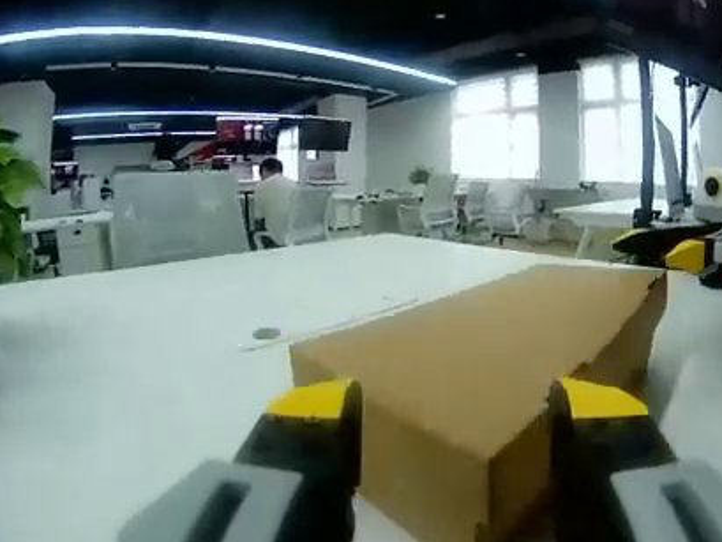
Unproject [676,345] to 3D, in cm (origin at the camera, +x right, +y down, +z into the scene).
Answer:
(35.7, 10.3, 31.2)

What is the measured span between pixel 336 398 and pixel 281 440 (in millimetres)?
25

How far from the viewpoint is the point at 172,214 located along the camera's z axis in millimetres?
1042

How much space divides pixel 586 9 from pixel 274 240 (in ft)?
12.053

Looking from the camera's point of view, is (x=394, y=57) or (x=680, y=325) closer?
(x=680, y=325)

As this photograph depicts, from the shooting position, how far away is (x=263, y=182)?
2.662 meters

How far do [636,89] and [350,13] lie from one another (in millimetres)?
3489

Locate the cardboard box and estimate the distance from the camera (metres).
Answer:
(475, 359), 0.192 metres

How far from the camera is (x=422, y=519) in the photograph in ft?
0.521

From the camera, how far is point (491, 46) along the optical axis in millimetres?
3671

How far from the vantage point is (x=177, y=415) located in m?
0.292

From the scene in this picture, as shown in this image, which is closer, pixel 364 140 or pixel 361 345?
pixel 361 345

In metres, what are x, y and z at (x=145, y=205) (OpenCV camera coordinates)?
(-0.674, -0.168, 0.992)

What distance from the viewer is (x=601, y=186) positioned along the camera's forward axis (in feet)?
12.097

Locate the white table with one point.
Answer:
(122, 394)

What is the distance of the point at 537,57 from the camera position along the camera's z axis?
385.2cm

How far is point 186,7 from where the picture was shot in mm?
2462

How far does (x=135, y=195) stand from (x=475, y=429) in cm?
115.8

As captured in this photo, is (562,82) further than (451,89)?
No
